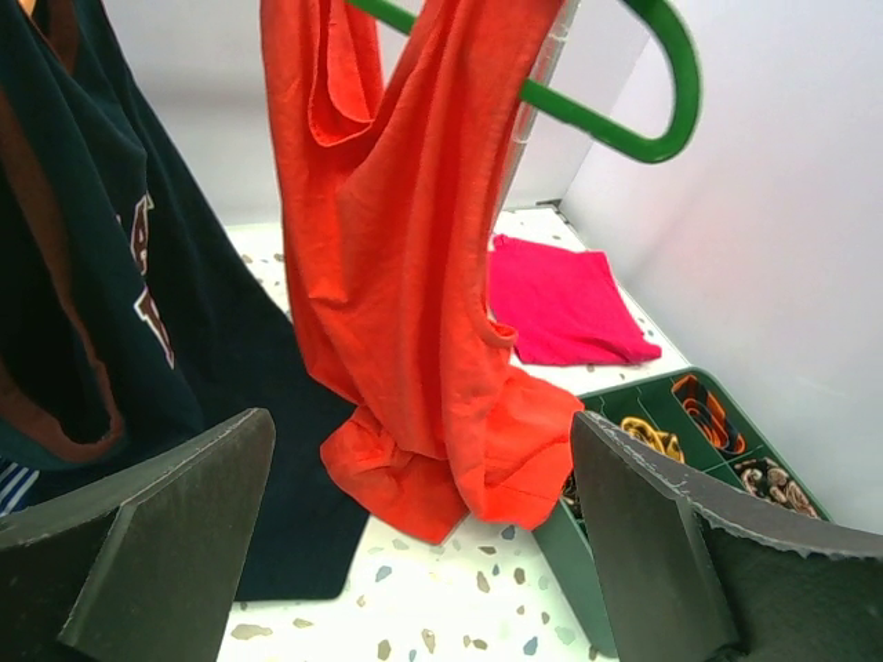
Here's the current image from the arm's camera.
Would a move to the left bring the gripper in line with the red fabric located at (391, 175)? yep
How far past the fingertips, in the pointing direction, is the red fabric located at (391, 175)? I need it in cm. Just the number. 21.9
